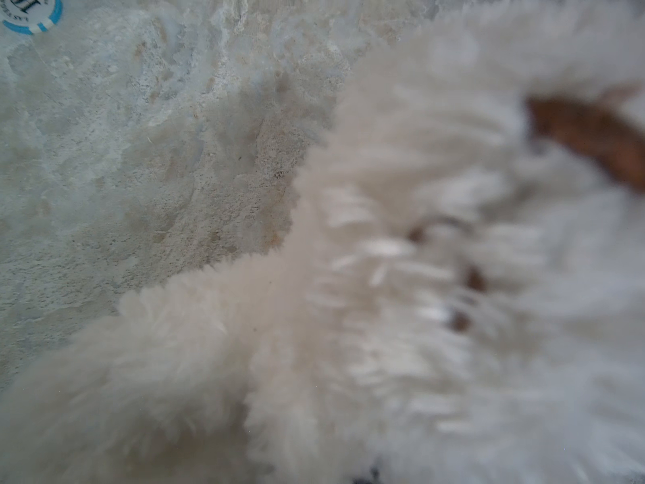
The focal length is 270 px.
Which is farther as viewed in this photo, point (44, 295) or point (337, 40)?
point (337, 40)

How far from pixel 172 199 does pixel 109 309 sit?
0.075 metres

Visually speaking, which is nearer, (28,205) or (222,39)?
(28,205)

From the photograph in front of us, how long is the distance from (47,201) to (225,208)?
10.9 centimetres

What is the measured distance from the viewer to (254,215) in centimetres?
19.0

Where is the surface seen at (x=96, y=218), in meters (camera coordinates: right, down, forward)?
(-0.146, -0.014, 0.174)

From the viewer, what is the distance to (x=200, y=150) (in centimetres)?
19.2

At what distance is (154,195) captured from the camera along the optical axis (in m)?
0.181

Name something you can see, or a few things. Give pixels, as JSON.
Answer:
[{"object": "teddy bear", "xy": [406, 335]}, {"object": "poker chip", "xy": [26, 12]}]

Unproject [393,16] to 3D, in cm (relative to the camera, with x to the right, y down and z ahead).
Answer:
(5.9, -17.5, 23.7)

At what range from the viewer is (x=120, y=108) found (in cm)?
18.8

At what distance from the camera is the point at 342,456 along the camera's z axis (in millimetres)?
63

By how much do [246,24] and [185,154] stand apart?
108 millimetres

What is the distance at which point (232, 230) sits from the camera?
0.185m

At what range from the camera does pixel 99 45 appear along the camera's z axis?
0.634ft

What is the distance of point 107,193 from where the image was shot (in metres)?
0.177

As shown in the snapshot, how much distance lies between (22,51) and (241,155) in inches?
6.09

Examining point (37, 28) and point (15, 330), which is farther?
point (37, 28)
